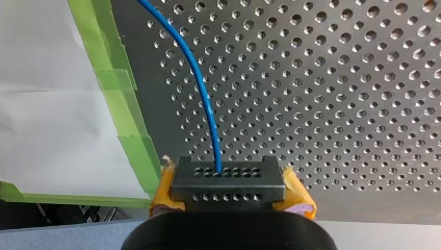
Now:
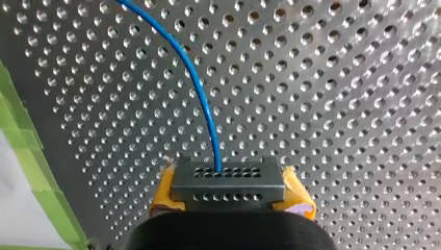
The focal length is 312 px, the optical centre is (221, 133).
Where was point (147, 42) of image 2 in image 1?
out of view
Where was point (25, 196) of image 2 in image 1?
[110, 142]
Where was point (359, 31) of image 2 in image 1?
out of view
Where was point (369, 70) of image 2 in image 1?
out of view
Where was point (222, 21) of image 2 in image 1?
out of view
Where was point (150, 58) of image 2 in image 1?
out of view
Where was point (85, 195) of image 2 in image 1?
[174, 139]
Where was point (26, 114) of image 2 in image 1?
[123, 50]
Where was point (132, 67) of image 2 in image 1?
out of view
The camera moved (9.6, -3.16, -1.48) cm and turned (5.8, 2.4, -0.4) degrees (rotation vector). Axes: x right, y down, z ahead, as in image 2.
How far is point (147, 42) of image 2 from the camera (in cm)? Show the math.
Match in image 1: out of view, so can't triangulate
Estimated depth ≈ 27.1 cm
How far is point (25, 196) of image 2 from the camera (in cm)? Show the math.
Match in image 1: (110, 142)
Lens distortion: small
Without the rotation = (110, 142) rotated by (-5.8, -2.4, 0.4) degrees = (94, 173)
Disparity in x = 94 − 25 = 69 px
Pixels from centre = 94 − 221 = -127 px
Depth = (focal length × move right − pixels from centre × move ahead) / disparity = (312 × 9.6 − (-127) × (-1.48)) / 69 = (2995.2 − 187.96) / 69 = 2807.24 / 69 = 40.7 cm
